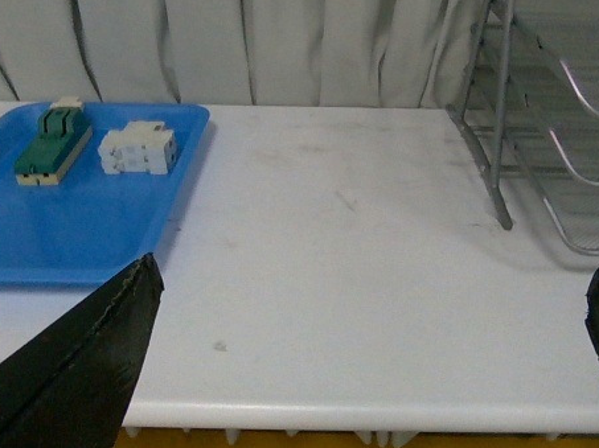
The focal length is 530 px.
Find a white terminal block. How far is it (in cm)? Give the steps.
Pixel: (143, 147)
Endpoints: (98, 148), (176, 148)
Size in the image = 176 - 98 = 78 px
Actual size ≈ 8.5 cm
Distance = focal length · actual size / size in the image = 530 · 8.5 / 78 = 57.8 cm
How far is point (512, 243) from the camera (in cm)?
51.3
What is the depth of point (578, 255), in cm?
49.9
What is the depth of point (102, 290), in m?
0.086
